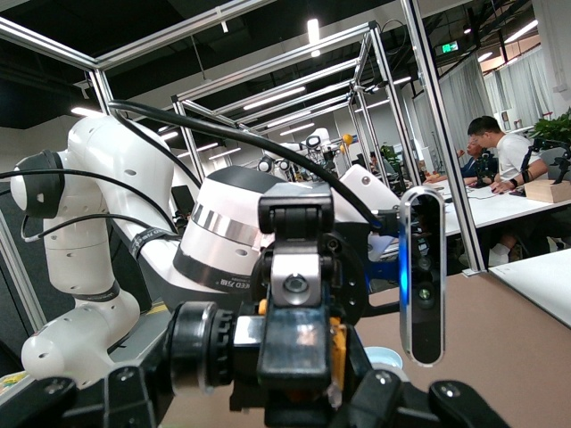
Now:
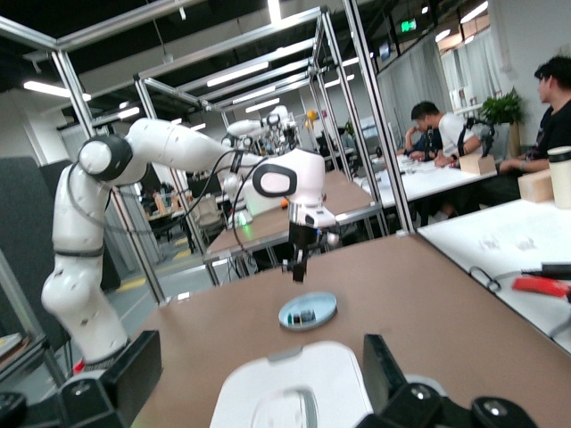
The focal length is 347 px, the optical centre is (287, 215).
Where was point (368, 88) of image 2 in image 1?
[431, 104]
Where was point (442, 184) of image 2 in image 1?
[505, 212]
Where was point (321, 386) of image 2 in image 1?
out of view
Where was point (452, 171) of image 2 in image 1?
[515, 198]
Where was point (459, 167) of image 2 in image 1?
[523, 194]
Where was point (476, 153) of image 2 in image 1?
[545, 179]
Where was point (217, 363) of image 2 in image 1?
out of view
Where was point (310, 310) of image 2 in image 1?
hidden
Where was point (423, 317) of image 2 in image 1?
[533, 400]
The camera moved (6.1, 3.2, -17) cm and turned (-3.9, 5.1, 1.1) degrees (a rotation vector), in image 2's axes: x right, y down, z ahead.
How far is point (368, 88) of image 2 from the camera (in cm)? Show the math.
Same point in image 1: (431, 104)
Lens distortion: small
Without the rotation = (431, 104) rotated by (3.9, -5.1, -1.1) degrees = (397, 79)
Shift in x = 397 - 368 = 29 px
Pixels from centre = 397 - 287 = 110 px
Depth = (focal length * move right - pixels from centre * move ahead) / shift = (347 * 6.1 - 110 * (-17)) / 29 = (2116.7 - (-1870)) / 29 = 3986.7 / 29 = 137.5 cm
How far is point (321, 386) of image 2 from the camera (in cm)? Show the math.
Same point in image 1: out of view, so can't triangulate
Depth ~ 52.0 cm
